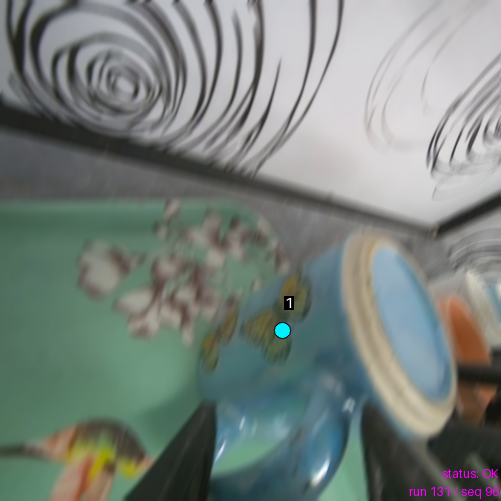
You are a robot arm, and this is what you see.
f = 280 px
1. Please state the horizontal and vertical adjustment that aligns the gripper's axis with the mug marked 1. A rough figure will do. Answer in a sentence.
You'd go 0 centimetres to the left and 1 centimetre up.
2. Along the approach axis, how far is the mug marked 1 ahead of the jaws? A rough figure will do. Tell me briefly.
Around 3 centimetres to go.
